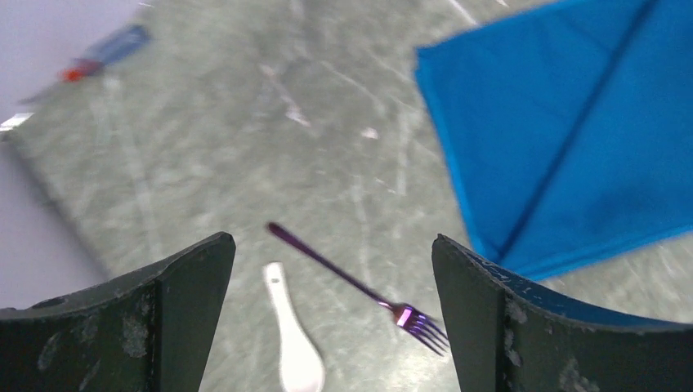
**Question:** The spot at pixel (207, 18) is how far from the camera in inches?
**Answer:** 15 inches

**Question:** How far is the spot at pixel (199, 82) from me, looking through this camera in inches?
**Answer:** 15 inches

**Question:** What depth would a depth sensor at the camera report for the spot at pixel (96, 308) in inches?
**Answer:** 3 inches

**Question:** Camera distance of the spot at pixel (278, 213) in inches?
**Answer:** 15 inches

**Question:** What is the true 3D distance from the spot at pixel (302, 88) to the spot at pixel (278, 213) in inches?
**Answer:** 5 inches

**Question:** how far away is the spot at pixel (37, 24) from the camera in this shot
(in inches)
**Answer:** 13 inches

